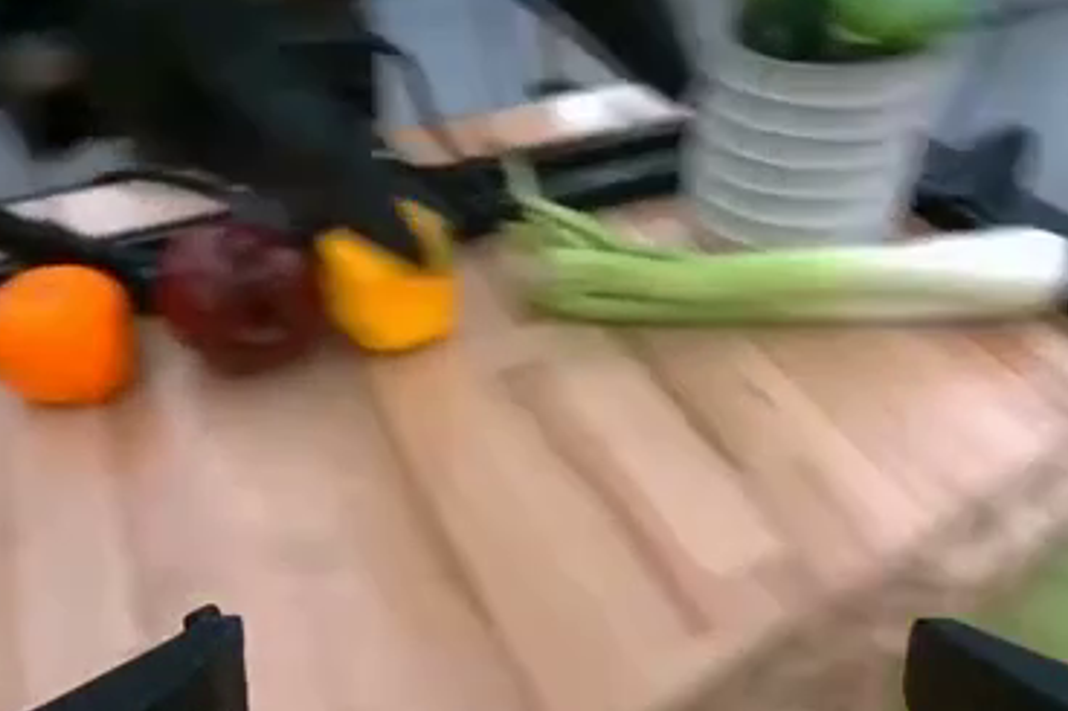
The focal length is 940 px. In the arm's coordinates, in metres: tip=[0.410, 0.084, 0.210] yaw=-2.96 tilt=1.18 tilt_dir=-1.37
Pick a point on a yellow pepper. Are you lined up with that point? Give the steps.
Yellow pepper: pixel (390, 300)
Going straight down, the gripper lands: below the image
Error right in the image: about -0.079 m
Error up in the image: about 0.366 m
Image right, in the arm's axes = (cos(yaw), sin(yaw)) = (cos(-2.96), sin(-2.96)) = (-0.984, -0.181)
Image up, in the arm's axes = (-sin(yaw), cos(yaw)) = (0.181, -0.984)
Move = error right * image right + error up * image up = -0.079 * (-0.984, -0.181) + 0.366 * (0.181, -0.984) = (0.144, -0.346) m
New position = tip + move = (0.410, 0.084) + (0.144, -0.346) = (0.554, -0.262) m
Length of the move = sqrt(0.144^2 + (-0.346)^2) = 0.375 m
Lined up (within 0.02 m)? 0.375 >= 0.02, so no
